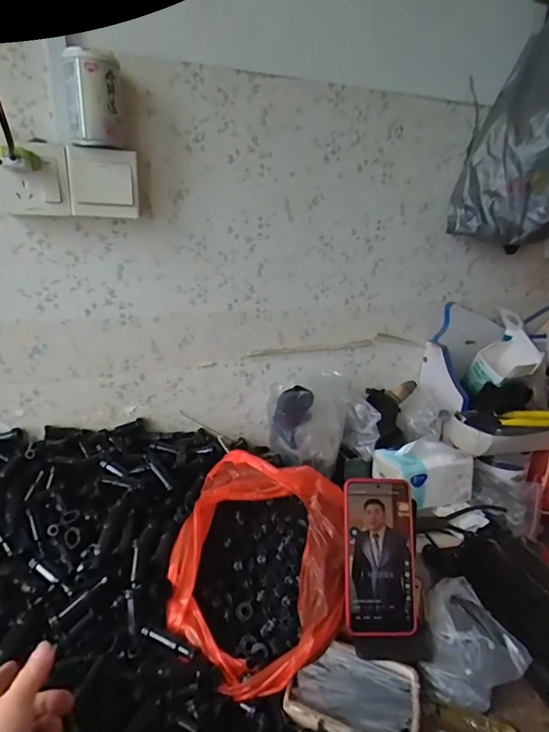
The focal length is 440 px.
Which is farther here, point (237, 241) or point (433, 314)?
point (433, 314)

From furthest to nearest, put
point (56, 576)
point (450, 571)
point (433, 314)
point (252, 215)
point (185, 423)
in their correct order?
point (433, 314) → point (185, 423) → point (252, 215) → point (450, 571) → point (56, 576)

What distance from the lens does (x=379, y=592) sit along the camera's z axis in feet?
1.58

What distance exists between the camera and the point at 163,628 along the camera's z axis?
467 mm

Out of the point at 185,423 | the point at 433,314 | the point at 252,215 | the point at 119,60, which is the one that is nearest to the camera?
the point at 119,60

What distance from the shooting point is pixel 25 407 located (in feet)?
2.25

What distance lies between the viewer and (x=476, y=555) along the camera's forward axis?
0.64 meters

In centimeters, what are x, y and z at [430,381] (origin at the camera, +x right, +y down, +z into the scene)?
(31.5, 3.2, 87.9)

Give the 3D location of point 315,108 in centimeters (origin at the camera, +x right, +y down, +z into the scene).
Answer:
(6.4, -39.8, 67.4)

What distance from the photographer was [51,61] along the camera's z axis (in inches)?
21.27

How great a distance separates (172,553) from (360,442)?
377mm

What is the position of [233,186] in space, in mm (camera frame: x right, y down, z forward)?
(-63, -278, 677)

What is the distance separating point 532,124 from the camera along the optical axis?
0.67 metres

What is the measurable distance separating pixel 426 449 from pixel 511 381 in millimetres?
273

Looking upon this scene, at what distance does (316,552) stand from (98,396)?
430mm

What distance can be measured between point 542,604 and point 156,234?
0.74 meters

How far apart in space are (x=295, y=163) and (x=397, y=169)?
0.19 metres

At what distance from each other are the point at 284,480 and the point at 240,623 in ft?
0.55

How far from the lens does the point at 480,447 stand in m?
0.75

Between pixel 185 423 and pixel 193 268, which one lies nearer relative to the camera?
pixel 193 268

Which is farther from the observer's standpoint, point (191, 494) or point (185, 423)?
point (185, 423)

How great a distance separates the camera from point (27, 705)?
314mm

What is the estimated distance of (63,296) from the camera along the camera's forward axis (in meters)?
0.65
